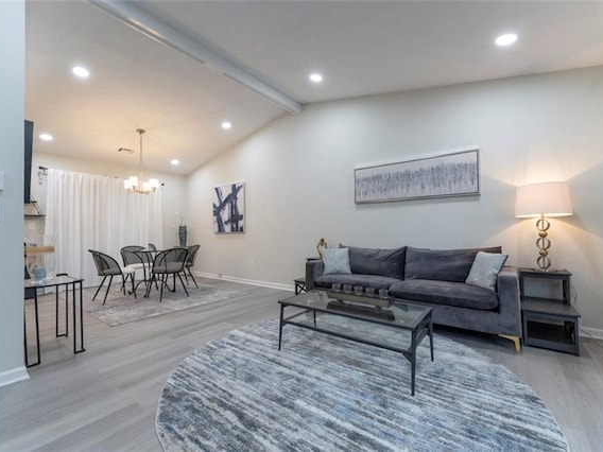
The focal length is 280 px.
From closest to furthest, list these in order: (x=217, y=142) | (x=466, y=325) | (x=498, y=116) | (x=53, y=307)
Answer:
1. (x=466, y=325)
2. (x=498, y=116)
3. (x=53, y=307)
4. (x=217, y=142)

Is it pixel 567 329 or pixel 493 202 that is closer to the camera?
pixel 567 329

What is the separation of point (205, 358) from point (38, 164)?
17.4 ft

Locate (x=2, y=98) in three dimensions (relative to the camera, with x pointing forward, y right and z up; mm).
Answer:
(1937, -2102, 899)

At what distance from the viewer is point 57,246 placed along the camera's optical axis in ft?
16.6

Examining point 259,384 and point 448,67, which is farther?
point 448,67

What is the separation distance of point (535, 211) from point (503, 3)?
1823 mm

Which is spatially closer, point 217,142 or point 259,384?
point 259,384

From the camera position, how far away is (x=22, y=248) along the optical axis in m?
2.03

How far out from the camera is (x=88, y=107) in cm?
400

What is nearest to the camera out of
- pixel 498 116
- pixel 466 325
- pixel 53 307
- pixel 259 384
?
pixel 259 384

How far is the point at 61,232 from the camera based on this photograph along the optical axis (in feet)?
16.8

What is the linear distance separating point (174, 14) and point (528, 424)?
410cm

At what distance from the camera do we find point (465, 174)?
139 inches

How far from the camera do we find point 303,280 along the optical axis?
13.5ft

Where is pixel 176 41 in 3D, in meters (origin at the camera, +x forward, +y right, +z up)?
(2.96, -1.32, 1.94)

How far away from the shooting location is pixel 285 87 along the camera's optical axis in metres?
4.18

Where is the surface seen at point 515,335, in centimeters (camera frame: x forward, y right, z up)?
(254, 187, -96)

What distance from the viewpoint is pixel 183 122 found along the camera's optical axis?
4.79m

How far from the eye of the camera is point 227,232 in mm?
6133

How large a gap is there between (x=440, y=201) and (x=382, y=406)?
2778mm

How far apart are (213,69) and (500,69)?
129 inches

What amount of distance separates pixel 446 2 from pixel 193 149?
16.4 ft
